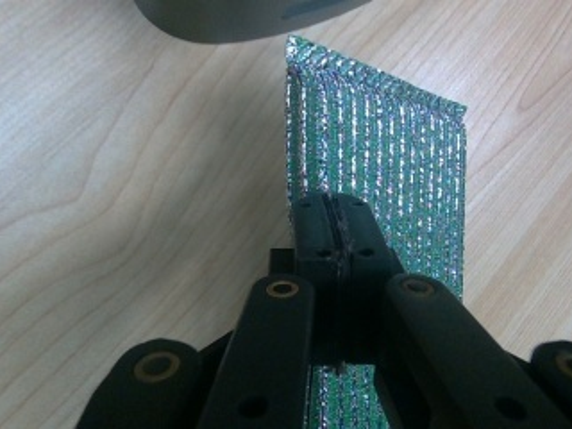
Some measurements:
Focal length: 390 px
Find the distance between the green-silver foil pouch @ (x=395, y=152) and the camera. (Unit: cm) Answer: Approximately 14.1 centimetres.
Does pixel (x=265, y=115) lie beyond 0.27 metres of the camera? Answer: no
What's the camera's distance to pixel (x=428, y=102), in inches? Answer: That's 6.0 inches.
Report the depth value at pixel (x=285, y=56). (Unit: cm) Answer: It's 16.2 centimetres away.
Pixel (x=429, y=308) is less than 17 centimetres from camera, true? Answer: yes
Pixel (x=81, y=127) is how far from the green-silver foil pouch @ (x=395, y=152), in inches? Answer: approx 4.6 inches
